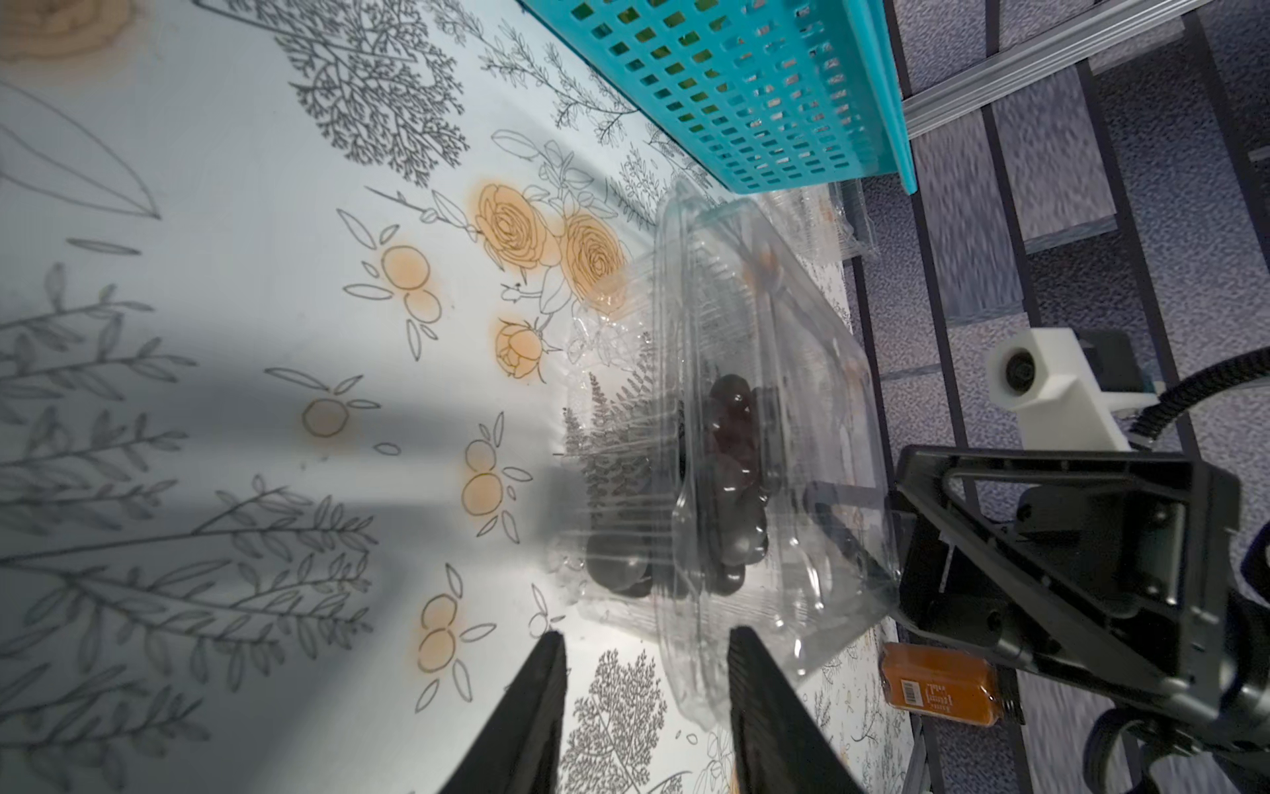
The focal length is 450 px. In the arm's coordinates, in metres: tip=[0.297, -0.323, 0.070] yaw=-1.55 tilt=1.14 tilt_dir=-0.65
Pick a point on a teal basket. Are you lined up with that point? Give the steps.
Teal basket: pixel (764, 81)
Spot straight below the gripper: (495, 627)
Offset right in the image ~ 0.063 m
Offset up in the image ~ 0.203 m
Image right, in the arm's axes = (cos(yaw), sin(yaw)) = (cos(-1.55), sin(-1.55)) = (0.021, -1.000)
Image up, in the arm's axes = (-sin(yaw), cos(yaw)) = (1.000, 0.021)
Move = offset right * image right + offset up * image up = 0.063 * (0.021, -1.000) + 0.203 * (1.000, 0.021) = (0.204, -0.059) m
Target = tip + move = (0.297, -0.323) + (0.204, -0.059) = (0.501, -0.382) m
Length of the move = sqrt(0.204**2 + (-0.059)**2) = 0.212 m
Lined up (within 0.02 m)? 0.212 >= 0.02, so no
